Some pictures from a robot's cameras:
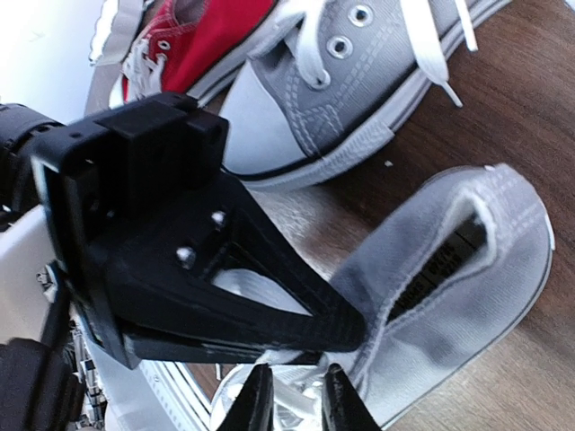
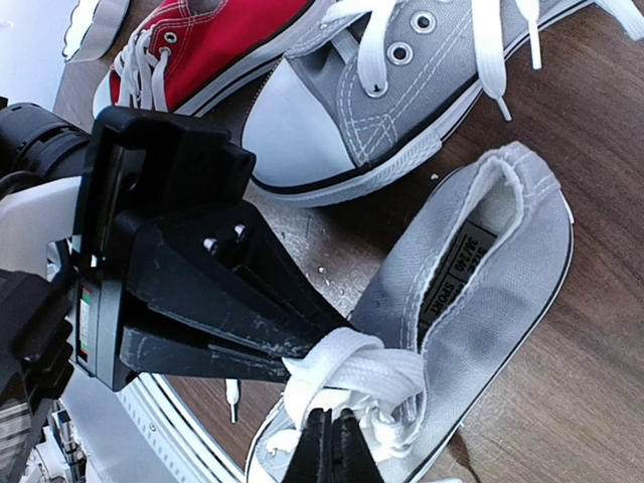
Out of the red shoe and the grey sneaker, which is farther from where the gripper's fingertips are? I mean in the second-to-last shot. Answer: red shoe
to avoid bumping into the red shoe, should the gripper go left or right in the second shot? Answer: right
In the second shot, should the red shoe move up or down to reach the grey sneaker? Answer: down
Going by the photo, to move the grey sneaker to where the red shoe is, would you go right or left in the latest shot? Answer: left
